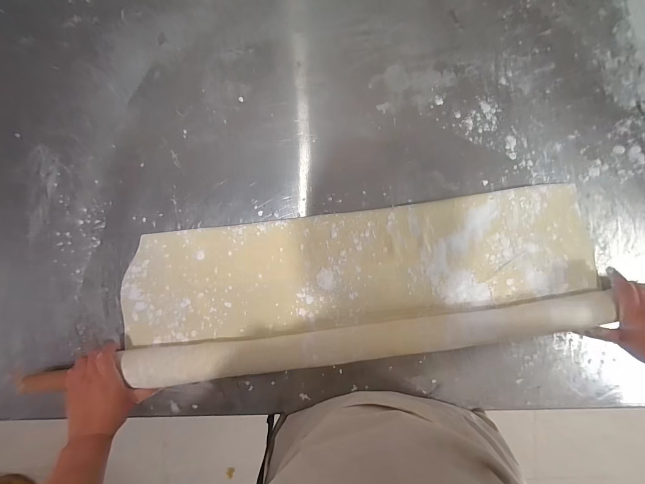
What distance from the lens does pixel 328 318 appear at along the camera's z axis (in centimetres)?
48.9

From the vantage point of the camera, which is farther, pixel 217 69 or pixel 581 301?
pixel 217 69

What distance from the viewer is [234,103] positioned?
1.628 feet

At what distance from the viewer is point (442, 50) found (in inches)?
19.72

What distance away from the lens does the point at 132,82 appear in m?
0.494

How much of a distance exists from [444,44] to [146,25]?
500 millimetres

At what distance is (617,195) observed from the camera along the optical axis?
0.499m

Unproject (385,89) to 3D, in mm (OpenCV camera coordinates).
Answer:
(106, -253, 498)

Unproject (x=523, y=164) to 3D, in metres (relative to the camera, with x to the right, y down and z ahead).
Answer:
(0.333, -0.127, 0.495)

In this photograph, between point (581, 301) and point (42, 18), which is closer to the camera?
point (581, 301)

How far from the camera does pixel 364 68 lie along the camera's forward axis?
1.645 ft

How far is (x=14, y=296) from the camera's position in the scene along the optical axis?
1.645 ft

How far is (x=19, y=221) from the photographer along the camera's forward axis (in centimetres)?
49.3

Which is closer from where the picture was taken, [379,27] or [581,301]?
[581,301]

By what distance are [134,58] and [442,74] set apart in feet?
1.688

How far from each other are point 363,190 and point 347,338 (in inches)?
9.24

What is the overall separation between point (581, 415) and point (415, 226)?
1583 mm

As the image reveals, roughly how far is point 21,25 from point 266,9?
41.0 cm

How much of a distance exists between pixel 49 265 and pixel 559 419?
1.996m

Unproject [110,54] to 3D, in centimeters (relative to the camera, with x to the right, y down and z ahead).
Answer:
(-35.5, -31.3, 50.0)

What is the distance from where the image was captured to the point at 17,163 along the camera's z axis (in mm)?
497
